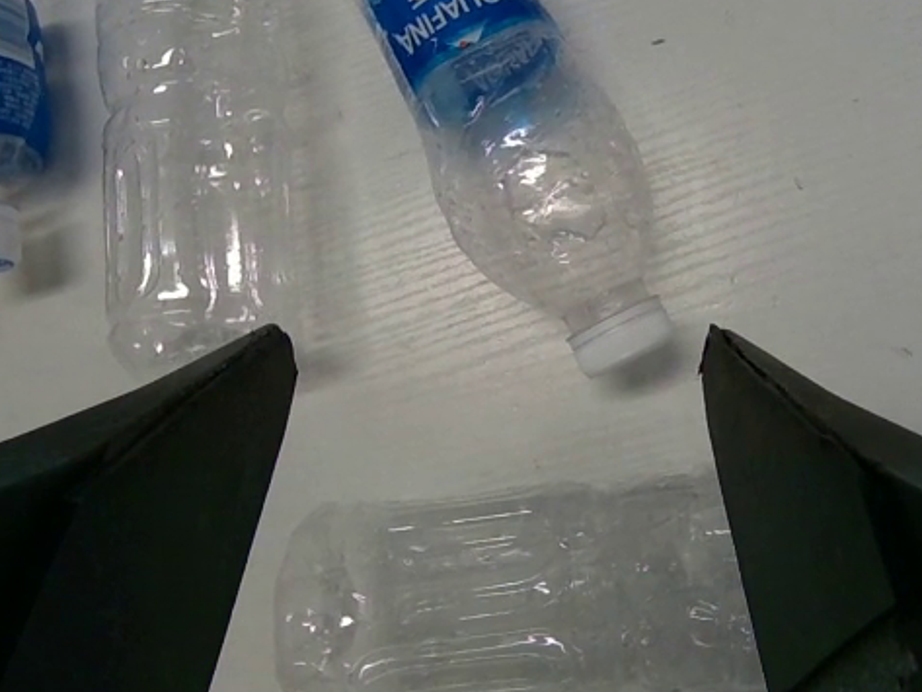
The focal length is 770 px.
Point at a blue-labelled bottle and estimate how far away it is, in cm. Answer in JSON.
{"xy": [535, 162], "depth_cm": 23.1}
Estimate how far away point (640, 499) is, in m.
0.259
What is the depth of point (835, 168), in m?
0.266
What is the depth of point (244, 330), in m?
0.283
